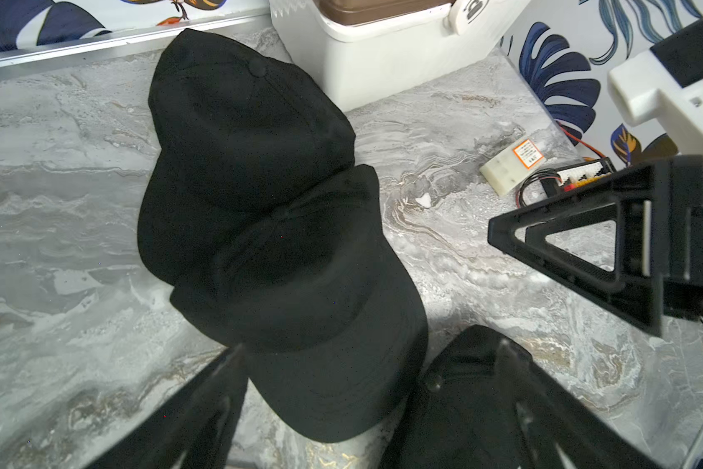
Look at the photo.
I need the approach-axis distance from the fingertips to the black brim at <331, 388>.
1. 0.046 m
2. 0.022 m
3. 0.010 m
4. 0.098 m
4
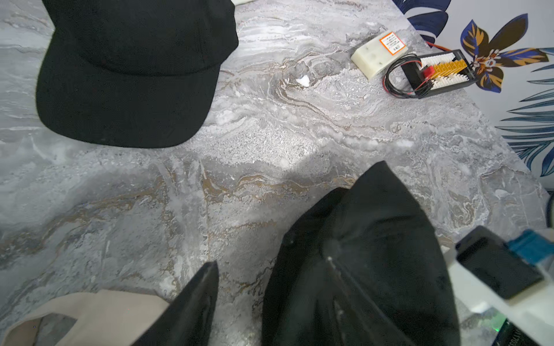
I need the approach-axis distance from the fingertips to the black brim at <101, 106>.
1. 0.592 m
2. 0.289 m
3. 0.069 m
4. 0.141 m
4
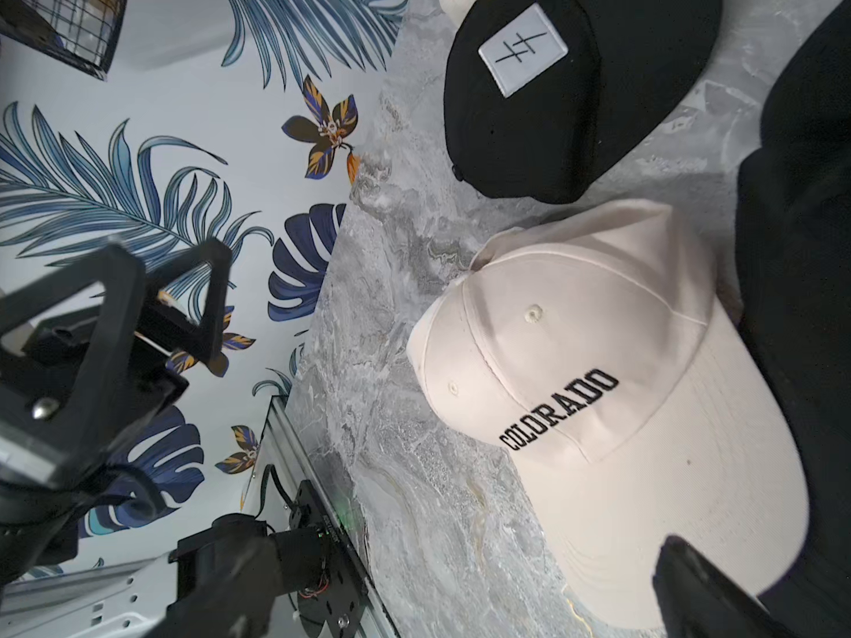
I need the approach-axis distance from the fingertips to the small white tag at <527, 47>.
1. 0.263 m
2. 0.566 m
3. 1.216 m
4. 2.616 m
1
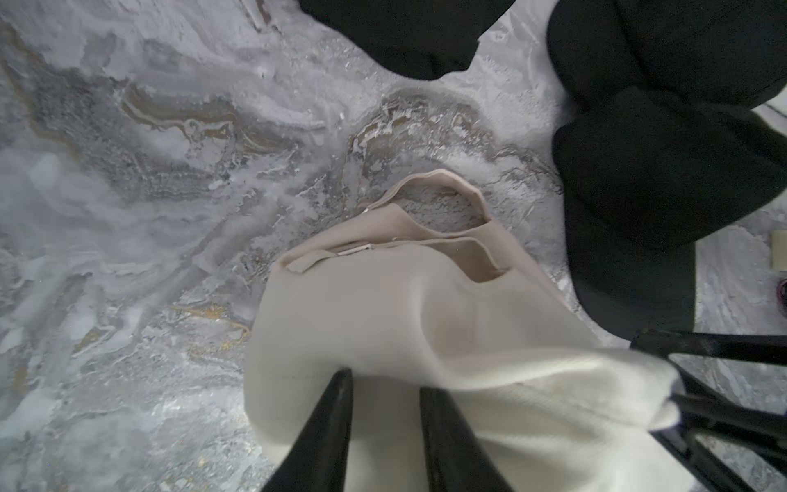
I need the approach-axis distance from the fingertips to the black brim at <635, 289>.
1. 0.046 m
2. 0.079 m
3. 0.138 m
3
